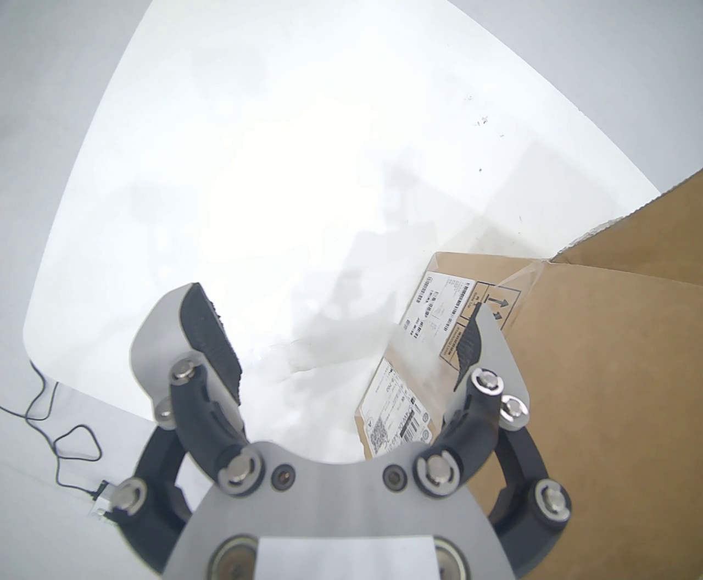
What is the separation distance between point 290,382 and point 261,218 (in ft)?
0.65

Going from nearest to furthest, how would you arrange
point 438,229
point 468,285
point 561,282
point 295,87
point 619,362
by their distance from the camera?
point 619,362 < point 561,282 < point 468,285 < point 295,87 < point 438,229

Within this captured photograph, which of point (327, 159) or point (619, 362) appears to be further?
point (327, 159)

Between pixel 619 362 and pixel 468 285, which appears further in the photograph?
pixel 468 285

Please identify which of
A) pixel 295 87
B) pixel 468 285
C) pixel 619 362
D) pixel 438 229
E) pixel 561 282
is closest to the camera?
pixel 619 362

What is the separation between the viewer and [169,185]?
0.27 metres

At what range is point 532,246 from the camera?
33.3 centimetres

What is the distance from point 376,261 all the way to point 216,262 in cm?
18.0

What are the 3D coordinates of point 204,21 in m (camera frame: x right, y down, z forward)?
(-0.137, -0.270, 0.239)

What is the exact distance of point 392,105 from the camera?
0.28 m

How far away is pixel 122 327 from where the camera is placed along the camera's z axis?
0.28 meters

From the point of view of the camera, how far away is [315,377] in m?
0.33

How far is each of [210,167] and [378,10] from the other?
0.797 feet

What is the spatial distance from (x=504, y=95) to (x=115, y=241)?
18.37 inches

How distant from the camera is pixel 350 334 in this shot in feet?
1.06

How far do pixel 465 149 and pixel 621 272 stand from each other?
24.2 cm

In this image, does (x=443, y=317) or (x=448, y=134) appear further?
(x=448, y=134)

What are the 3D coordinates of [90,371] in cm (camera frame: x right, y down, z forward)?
(-29.3, 9.3, 28.9)

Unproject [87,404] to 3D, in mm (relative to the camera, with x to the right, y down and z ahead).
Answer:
(-911, 403, 876)

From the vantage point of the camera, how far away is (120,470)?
0.93 m

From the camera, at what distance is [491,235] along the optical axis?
1.060 ft

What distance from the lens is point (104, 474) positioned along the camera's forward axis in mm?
927

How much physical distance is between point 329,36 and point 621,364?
35.8cm
